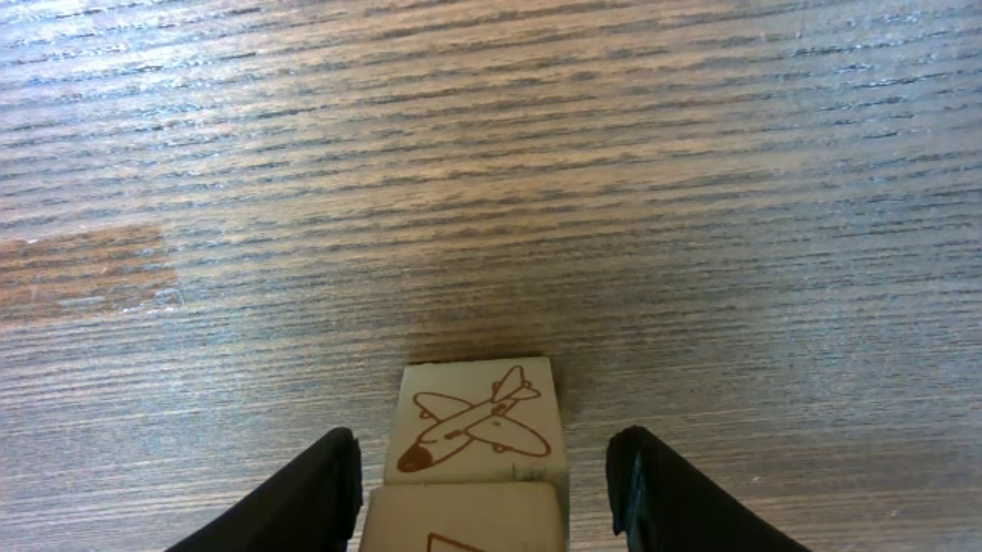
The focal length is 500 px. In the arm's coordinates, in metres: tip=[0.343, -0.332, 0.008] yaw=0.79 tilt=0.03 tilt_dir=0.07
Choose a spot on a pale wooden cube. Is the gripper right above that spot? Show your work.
Pale wooden cube: at (482, 515)
Spot straight below the gripper: (486, 393)
Offset right in the image ≈ -0.001 m
Offset up in the image ≈ 0.009 m (measured in the arm's xy plane; from this camera angle, the point appears below the landing spot)
Image right, in the arm's axes = (cos(yaw), sin(yaw)) = (cos(0.79), sin(0.79)) = (0.704, 0.710)
Image up, in the arm's axes = (-sin(yaw), cos(yaw)) = (-0.710, 0.704)
Move = offset right × image right + offset up × image up = -0.001 × (0.704, 0.710) + 0.009 × (-0.710, 0.704) = (-0.007, 0.006) m
Goal = tip + move = (0.343, -0.332) + (-0.007, 0.006) = (0.336, -0.326) m
Length of the move = √((-0.007)² + 0.006²) = 0.009 m
Lined up (within 0.02 m)? 0.009 < 0.02, so yes
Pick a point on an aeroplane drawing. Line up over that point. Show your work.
Aeroplane drawing: at (471, 422)
Spot straight below the gripper: (486, 393)
Offset right in the image ≈ -0.003 m
Offset up in the image ≈ 0.010 m (measured in the arm's xy plane; from this camera angle, the point appears below the landing spot)
Image right, in the arm's axes = (cos(yaw), sin(yaw)) = (cos(0.79), sin(0.79)) = (0.704, 0.710)
Image up, in the arm's axes = (-sin(yaw), cos(yaw)) = (-0.710, 0.704)
Move = offset right × image right + offset up × image up = -0.003 × (0.704, 0.710) + 0.010 × (-0.710, 0.704) = (-0.009, 0.005) m
Goal = tip + move = (0.343, -0.332) + (-0.009, 0.005) = (0.334, -0.327) m
Length of the move = √((-0.009)² + 0.005²) = 0.010 m
Lined up before moving (within 0.02 m)? 0.010 < 0.02, so yes
